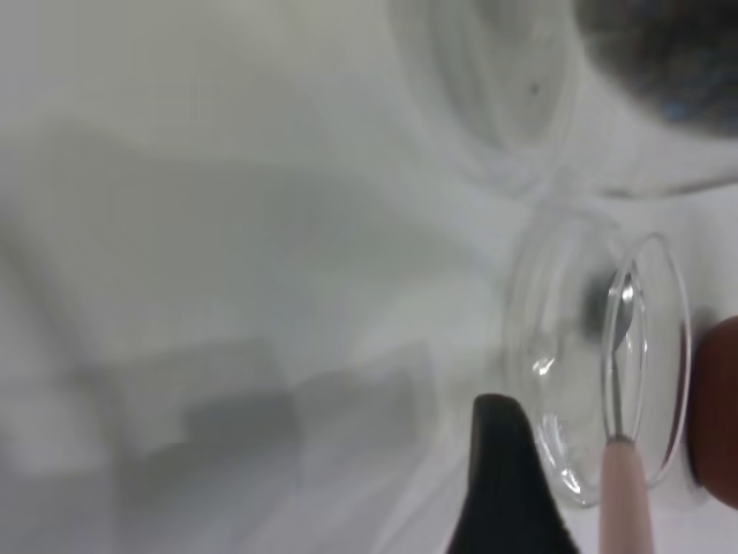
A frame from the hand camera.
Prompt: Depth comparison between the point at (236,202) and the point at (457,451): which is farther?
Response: point at (457,451)

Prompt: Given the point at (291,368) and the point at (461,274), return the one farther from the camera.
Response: point at (461,274)

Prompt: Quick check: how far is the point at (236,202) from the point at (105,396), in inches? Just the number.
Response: 1.5

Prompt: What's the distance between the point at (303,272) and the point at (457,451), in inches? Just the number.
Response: 2.7

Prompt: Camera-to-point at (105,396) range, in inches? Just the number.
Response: 4.1

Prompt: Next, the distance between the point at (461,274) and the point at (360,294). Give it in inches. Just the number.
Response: 1.6

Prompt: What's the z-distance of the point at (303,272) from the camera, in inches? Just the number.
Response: 5.4

